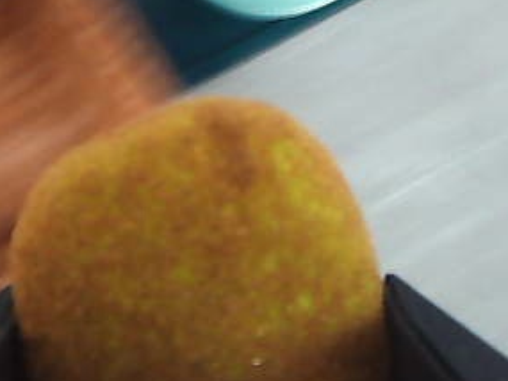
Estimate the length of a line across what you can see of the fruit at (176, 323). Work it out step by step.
True size ≈ 4.8 cm
Edge pixels: (23, 335), (382, 307)
Size in the image = √((382 - 23)² + (335 - 307)²) = 360 px
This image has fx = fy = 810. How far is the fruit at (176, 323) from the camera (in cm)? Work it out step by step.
Distance from the camera = focal length × true size / size in the image = 810 × 4.8 / 360 = 10.8 cm
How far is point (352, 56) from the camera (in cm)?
45.8
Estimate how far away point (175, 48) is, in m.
0.449
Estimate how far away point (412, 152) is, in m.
0.448
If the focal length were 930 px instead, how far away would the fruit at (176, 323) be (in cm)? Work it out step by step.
Distance from the camera = focal length × true size / size in the image = 930 × 4.8 / 360 = 12.4 cm
